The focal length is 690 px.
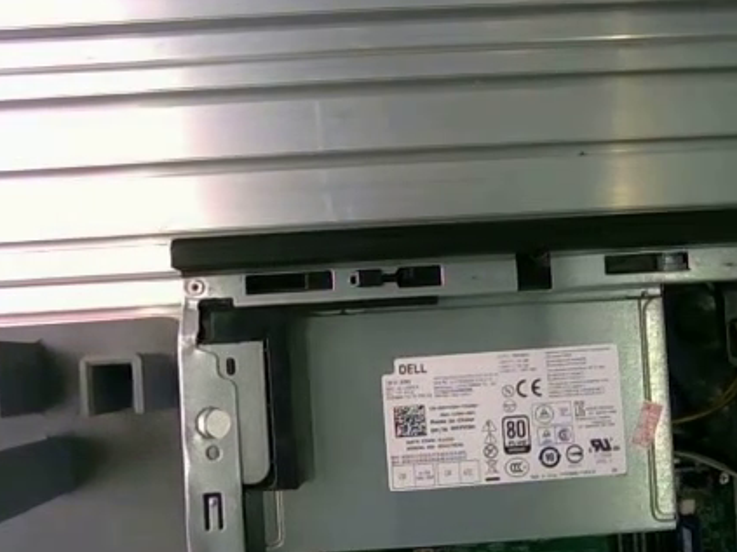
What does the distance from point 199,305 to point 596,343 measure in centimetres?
12.7

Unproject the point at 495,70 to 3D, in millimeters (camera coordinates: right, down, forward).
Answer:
(72, -115, 396)

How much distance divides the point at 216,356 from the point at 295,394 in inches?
1.08

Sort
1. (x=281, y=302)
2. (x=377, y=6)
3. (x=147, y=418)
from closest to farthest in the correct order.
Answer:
1. (x=281, y=302)
2. (x=147, y=418)
3. (x=377, y=6)

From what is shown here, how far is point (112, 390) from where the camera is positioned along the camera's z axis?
13.77 inches

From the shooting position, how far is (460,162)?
39.1cm

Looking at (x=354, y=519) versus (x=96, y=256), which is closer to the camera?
(x=354, y=519)

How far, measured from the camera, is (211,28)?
39.9 cm

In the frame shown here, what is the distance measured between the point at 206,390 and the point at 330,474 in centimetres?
4.7

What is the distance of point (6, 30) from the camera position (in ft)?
1.311

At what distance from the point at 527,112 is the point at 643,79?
0.070 metres

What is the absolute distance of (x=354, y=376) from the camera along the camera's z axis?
22.0cm

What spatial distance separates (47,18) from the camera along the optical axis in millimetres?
400

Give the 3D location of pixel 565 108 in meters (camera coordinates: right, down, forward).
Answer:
(0.111, -0.094, 0.394)

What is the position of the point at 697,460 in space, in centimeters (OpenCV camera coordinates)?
(17.4, 9.7, 35.2)

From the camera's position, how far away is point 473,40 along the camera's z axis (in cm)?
39.8

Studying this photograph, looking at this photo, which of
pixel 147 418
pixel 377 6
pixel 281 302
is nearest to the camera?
pixel 281 302

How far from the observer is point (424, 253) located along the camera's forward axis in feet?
0.701

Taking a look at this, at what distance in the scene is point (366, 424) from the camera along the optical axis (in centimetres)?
21.8

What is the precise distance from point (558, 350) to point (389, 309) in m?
0.056

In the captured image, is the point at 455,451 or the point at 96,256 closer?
the point at 455,451

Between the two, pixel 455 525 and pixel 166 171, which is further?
pixel 166 171

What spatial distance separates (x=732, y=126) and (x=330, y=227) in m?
0.235
